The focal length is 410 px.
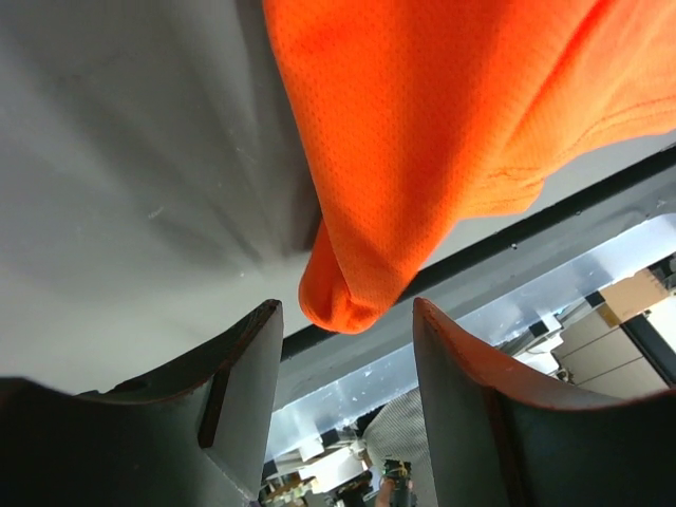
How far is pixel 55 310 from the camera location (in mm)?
124

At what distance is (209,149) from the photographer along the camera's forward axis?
0.099 meters

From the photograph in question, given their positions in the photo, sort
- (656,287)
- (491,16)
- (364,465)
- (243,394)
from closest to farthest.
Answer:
(491,16)
(243,394)
(364,465)
(656,287)

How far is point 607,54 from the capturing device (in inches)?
4.06

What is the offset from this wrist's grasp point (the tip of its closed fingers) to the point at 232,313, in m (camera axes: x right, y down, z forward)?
(-0.049, 0.007, 0.031)

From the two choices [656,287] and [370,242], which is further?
[656,287]

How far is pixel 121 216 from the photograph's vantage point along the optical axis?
0.104 m

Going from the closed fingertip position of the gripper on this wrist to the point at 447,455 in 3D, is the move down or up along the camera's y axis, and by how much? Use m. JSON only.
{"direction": "down", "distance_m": 0.028}

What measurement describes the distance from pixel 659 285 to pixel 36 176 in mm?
4348

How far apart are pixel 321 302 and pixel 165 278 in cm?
5.2

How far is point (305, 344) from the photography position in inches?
10.56

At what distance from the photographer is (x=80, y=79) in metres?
0.073

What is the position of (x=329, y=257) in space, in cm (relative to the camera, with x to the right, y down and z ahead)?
(-0.5, 0.1, 13.2)

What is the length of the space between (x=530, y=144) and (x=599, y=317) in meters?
4.254

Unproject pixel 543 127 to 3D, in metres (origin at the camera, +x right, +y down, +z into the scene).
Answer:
(0.055, -0.035, 0.112)

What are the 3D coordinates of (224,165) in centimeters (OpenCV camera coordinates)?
(-3.0, -2.3, 10.5)

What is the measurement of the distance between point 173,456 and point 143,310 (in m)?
0.098

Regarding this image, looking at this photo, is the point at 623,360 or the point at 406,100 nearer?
the point at 406,100

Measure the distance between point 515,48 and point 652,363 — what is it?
4.222m

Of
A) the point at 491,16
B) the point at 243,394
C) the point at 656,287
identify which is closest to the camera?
the point at 491,16

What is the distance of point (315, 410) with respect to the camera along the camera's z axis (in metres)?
0.474

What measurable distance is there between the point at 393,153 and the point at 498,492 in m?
0.070

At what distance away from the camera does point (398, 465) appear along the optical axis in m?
0.919

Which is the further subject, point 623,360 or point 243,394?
point 623,360

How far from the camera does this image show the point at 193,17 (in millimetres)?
72

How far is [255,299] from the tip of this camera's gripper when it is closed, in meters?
0.049

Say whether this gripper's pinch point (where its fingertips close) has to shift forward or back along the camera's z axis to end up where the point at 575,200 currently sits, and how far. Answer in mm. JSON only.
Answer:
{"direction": "forward", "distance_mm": 126}
